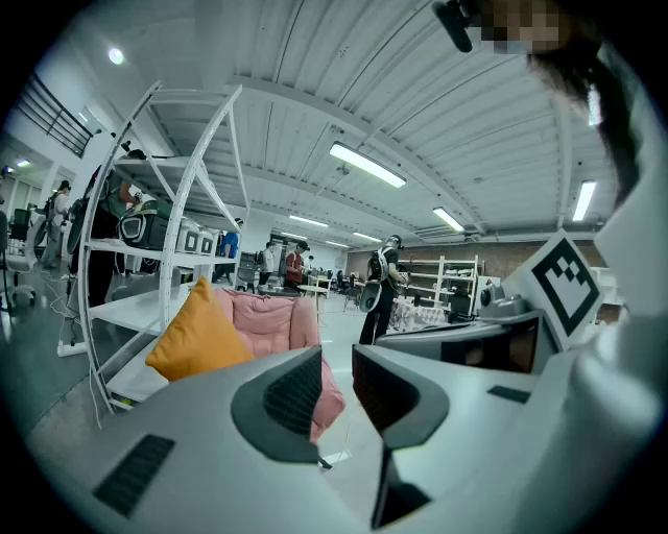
front-most of the spot at (297, 329), the spot at (406, 223) = The spot at (297, 329)
sensor-to-spot at (407, 164) distance = 6 feet
greater camera distance (the spot at (254, 369), the spot at (290, 181)) = The spot at (290, 181)
the spot at (304, 328) camera distance = 3 feet
